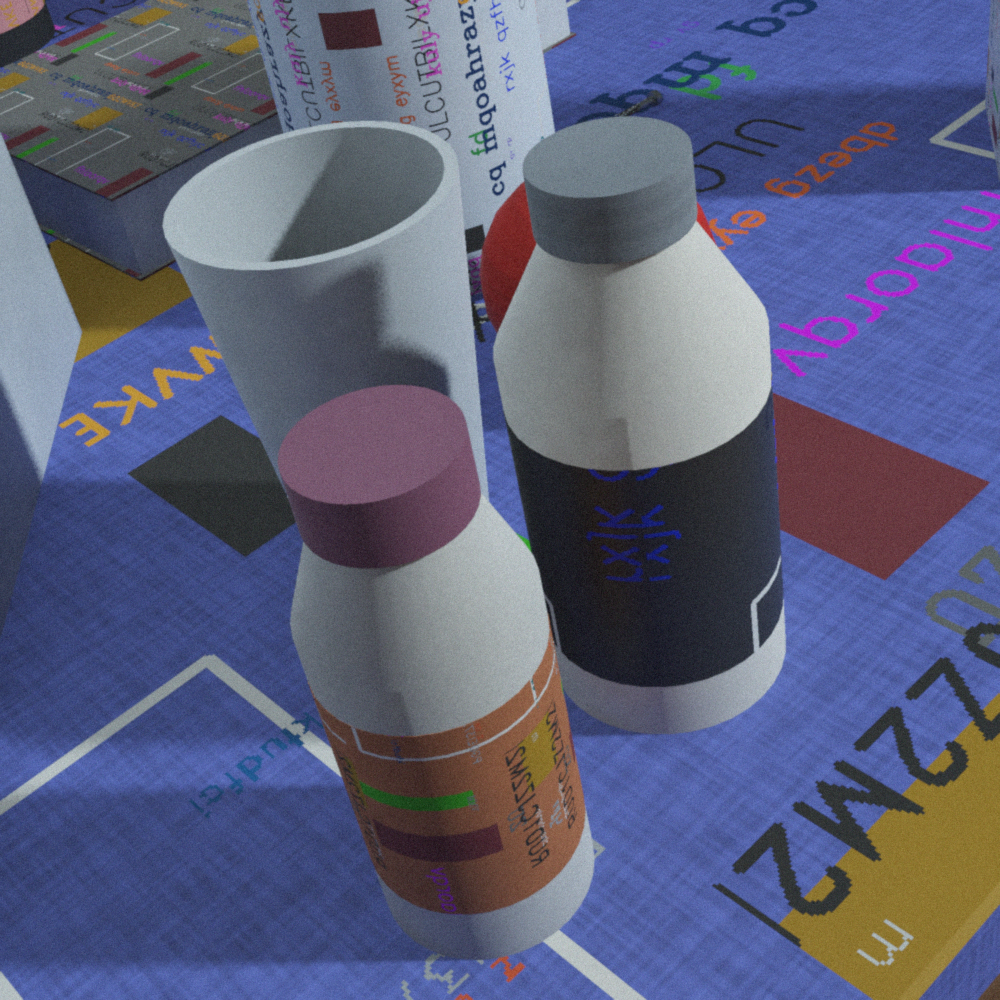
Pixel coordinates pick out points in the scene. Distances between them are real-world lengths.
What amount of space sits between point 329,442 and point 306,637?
0.110 feet

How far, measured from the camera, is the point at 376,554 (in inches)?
8.69

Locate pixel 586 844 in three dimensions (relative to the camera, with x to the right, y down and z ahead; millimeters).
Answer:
(17, 67, 282)

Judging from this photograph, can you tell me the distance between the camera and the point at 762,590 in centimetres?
30.0

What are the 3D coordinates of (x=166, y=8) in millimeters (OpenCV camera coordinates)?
(-144, -212, 627)

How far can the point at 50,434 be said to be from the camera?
0.439 meters

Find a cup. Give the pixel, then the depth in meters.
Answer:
(337, 297), 0.295 meters

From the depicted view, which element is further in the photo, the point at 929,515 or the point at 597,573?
the point at 929,515

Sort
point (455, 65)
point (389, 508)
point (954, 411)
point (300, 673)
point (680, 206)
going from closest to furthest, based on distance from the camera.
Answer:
point (389, 508), point (680, 206), point (300, 673), point (954, 411), point (455, 65)

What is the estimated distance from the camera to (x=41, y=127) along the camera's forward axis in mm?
547

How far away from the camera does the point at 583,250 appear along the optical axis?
0.828 ft

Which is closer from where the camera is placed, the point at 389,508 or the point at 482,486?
the point at 389,508

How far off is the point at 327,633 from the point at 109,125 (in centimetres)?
36.4

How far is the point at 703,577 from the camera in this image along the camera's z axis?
28.6cm

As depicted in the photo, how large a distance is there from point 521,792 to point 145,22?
1.542 feet

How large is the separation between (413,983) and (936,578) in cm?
15.1

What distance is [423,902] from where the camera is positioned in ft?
0.884

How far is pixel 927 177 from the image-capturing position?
1.563ft
